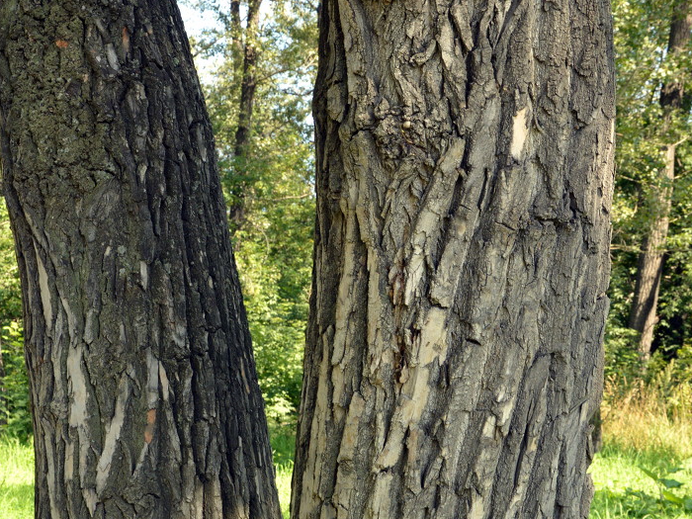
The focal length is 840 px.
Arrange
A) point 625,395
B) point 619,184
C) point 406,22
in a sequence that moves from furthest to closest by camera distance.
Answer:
1. point 619,184
2. point 625,395
3. point 406,22

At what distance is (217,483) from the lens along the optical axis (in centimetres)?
215

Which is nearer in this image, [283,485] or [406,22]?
[406,22]

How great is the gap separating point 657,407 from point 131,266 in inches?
406

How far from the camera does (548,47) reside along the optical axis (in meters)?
1.68

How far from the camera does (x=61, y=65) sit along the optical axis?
6.95ft

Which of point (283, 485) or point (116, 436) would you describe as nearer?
point (116, 436)

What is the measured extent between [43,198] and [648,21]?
11.2 meters

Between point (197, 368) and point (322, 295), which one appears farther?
point (197, 368)

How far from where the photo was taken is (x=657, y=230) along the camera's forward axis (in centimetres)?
1436

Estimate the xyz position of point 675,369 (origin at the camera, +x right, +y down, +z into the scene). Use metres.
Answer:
(4.91, 1.66, 13.18)

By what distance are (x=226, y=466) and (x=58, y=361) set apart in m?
0.52

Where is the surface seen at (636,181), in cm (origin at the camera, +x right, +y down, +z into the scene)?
(435, -116, 1339)

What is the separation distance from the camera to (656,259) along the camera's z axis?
1629 centimetres

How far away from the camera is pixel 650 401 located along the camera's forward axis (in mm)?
11279

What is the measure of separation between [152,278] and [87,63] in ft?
1.88

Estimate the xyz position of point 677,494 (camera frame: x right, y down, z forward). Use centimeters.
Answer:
(265, 190, 703)

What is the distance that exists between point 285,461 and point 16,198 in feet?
24.4

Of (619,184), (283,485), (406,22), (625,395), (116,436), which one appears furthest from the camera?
(619,184)

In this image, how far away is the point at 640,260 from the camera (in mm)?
17005

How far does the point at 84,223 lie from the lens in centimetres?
210

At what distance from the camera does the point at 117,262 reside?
6.89 feet

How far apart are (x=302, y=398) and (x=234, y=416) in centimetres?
50
